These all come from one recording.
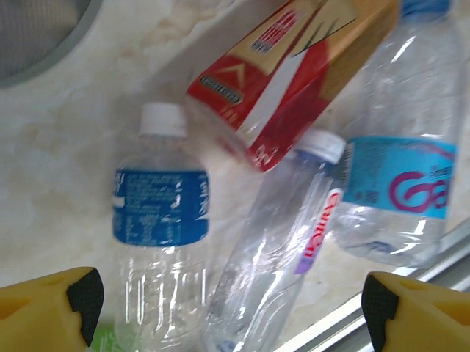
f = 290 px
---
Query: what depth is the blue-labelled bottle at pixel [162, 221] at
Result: 17.0 cm
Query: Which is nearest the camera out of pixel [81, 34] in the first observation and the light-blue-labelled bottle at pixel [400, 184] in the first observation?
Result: the light-blue-labelled bottle at pixel [400, 184] in the first observation
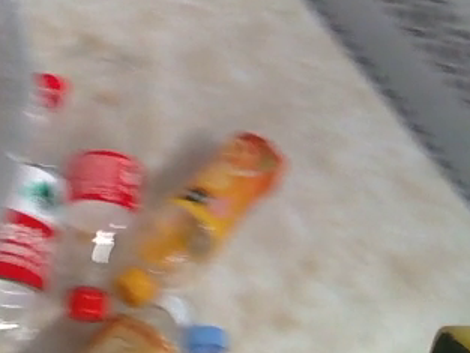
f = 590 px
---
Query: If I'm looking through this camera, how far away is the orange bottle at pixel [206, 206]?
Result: 49.5 cm
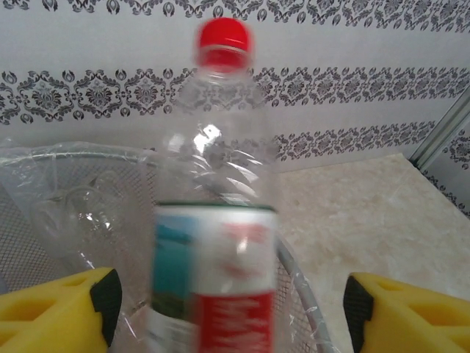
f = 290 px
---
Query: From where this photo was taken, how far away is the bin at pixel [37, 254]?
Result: 23.5 cm
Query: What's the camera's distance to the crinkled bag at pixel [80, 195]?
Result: 22.9 cm
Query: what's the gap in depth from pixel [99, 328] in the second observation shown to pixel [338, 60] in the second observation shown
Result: 32.4 cm
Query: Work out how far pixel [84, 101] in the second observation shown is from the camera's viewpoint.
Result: 54.5 cm
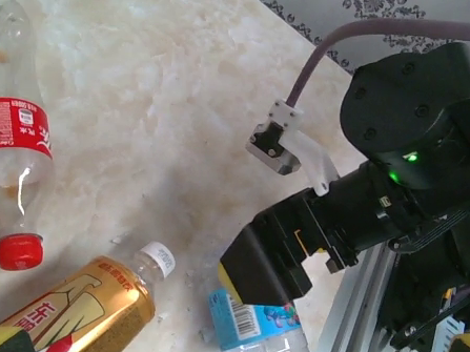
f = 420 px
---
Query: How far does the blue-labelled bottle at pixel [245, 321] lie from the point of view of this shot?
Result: 31.3 cm
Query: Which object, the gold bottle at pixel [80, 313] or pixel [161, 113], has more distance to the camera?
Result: pixel [161, 113]
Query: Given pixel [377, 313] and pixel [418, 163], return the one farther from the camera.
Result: pixel [377, 313]
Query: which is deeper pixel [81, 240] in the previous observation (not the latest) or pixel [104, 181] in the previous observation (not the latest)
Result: pixel [81, 240] in the previous observation (not the latest)
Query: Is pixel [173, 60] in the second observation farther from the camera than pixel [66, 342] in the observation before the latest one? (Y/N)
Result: Y
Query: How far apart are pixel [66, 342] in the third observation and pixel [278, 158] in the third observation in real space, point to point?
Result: 54.7 cm
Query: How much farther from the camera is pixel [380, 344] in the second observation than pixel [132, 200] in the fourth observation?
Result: 22.1 cm
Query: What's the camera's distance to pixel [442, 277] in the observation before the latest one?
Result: 50.6 cm
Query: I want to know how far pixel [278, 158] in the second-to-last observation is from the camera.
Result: 59.0 cm
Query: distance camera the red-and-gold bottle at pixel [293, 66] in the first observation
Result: 16.1 cm
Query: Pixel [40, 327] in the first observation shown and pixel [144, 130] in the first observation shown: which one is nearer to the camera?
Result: pixel [40, 327] in the first observation shown
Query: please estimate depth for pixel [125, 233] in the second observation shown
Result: 46.5 cm
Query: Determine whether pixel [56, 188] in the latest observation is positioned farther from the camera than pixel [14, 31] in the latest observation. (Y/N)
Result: N
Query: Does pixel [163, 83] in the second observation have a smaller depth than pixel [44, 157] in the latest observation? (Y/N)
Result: N
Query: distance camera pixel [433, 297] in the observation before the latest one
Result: 7.2 cm
